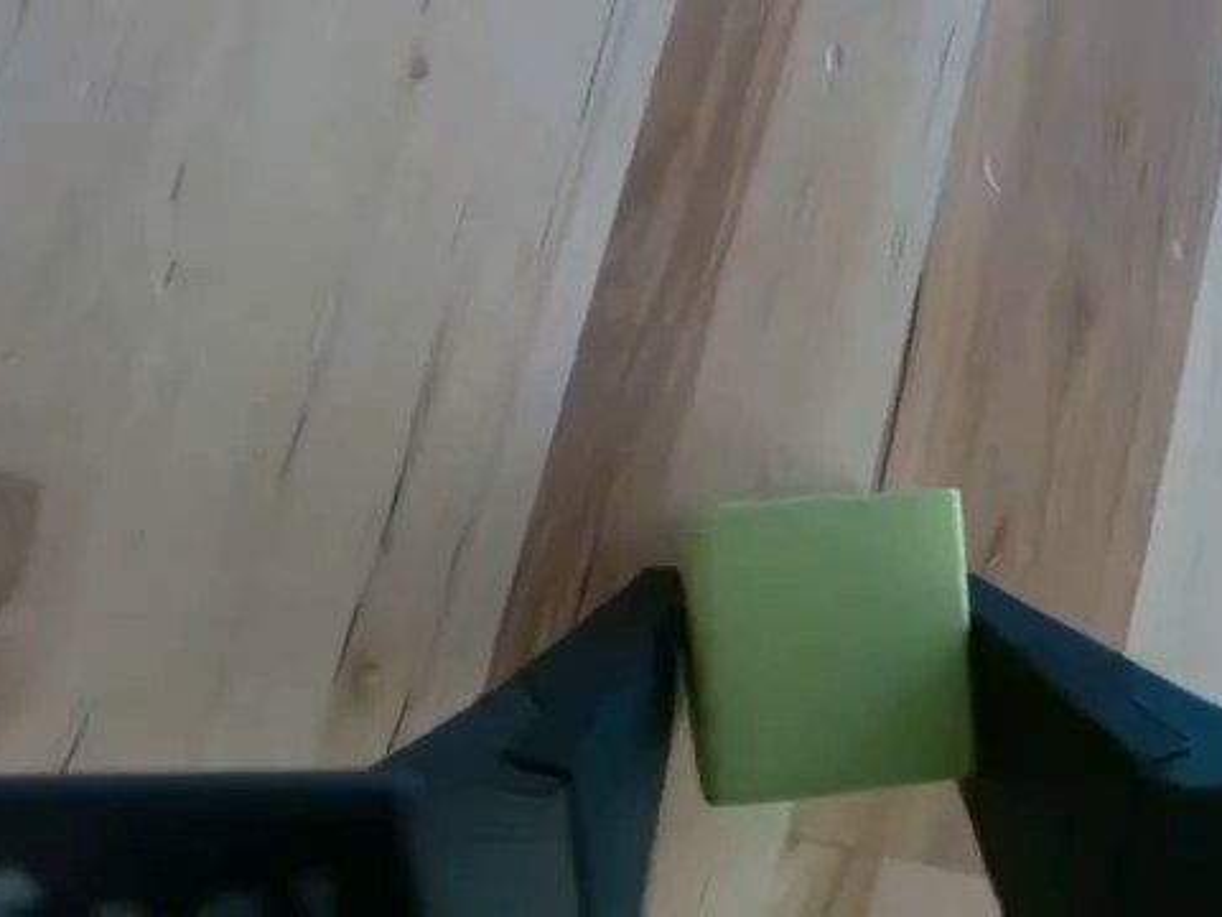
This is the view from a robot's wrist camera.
[request] 2.2 inches of clearance, enough for the green cube located at (823, 574)?
[reply] Yes
[request] What is the distance between the camera and the green cube located at (823, 574)?
[reply] 3 inches
